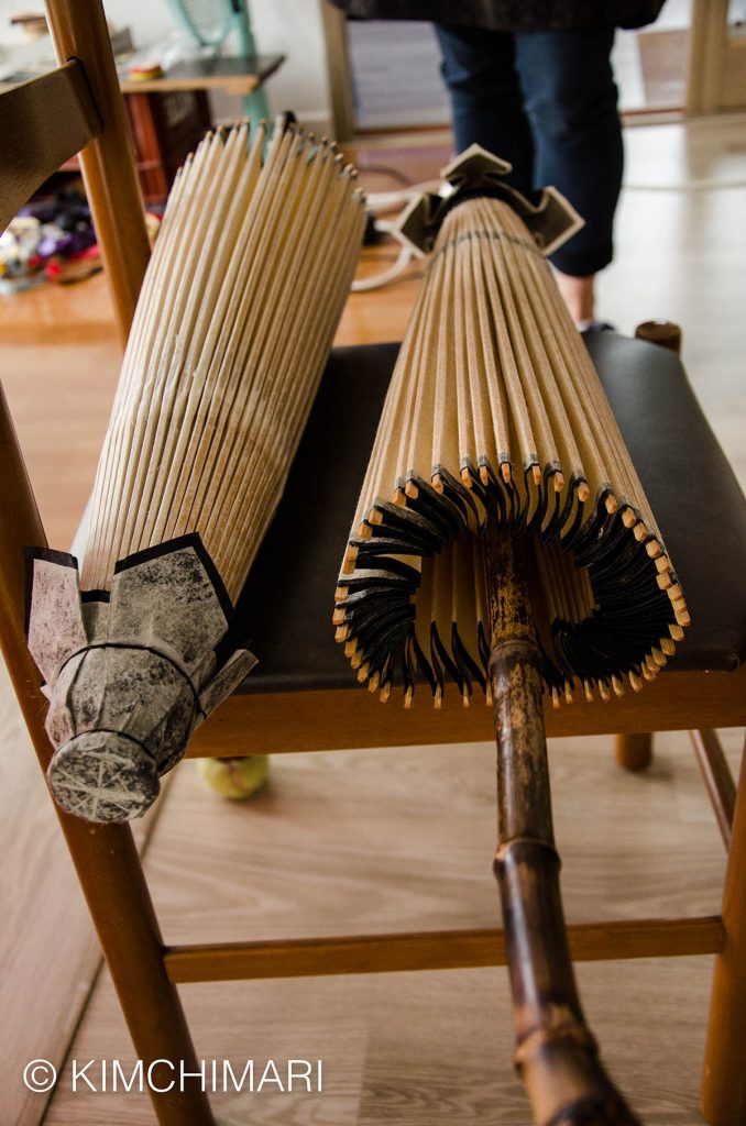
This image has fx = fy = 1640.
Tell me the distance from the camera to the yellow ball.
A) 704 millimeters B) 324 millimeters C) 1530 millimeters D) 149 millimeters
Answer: C
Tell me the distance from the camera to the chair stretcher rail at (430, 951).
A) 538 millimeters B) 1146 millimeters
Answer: B
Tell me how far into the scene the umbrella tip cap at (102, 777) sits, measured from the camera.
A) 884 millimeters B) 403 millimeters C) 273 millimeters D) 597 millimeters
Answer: A
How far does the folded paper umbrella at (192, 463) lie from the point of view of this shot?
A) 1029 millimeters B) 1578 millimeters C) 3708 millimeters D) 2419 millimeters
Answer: A
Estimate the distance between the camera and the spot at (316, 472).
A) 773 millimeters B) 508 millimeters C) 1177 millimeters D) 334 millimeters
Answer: C
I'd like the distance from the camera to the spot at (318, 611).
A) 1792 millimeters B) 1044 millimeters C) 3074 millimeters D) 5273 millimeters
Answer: B
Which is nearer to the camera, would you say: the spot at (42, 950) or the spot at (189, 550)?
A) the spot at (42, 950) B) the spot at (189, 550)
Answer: B
